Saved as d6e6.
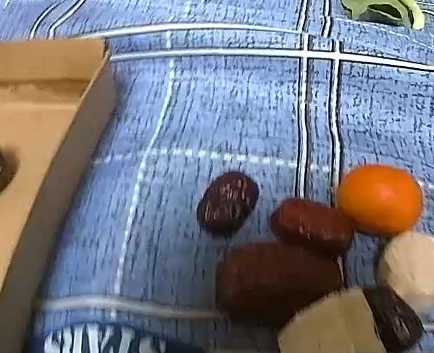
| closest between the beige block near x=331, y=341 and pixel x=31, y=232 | The beige block near x=331, y=341. |
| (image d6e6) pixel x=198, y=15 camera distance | 0.24 meters. |
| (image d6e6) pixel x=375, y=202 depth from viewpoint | 0.14 meters. |
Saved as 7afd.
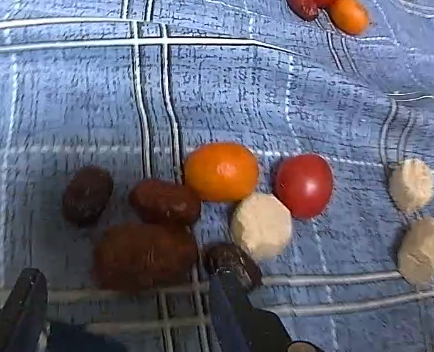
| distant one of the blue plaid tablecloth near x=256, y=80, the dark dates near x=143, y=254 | The blue plaid tablecloth. |
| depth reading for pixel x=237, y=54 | 0.21 meters. |
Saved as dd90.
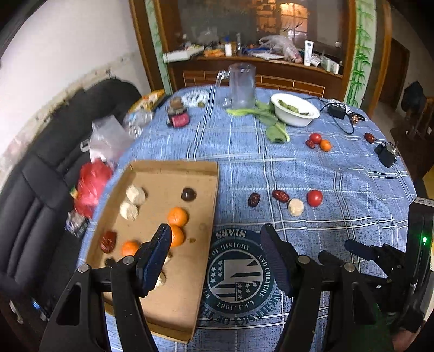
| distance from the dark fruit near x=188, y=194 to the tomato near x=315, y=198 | 0.23 meters. |
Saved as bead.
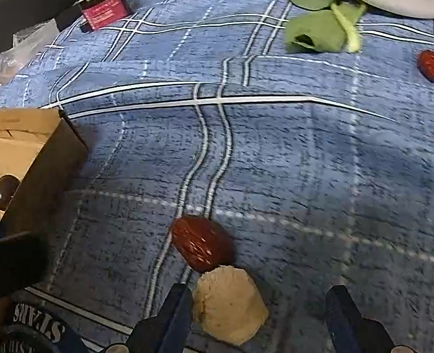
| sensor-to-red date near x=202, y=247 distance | 0.13 meters. |
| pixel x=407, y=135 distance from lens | 0.12 meters. |
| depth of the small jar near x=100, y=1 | 0.32 meters. |
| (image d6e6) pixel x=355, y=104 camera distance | 0.20 meters. |
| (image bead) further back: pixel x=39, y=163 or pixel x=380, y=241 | Pixel x=39, y=163. |
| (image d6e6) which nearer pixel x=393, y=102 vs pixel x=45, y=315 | Pixel x=45, y=315. |
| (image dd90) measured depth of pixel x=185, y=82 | 1.08 meters. |
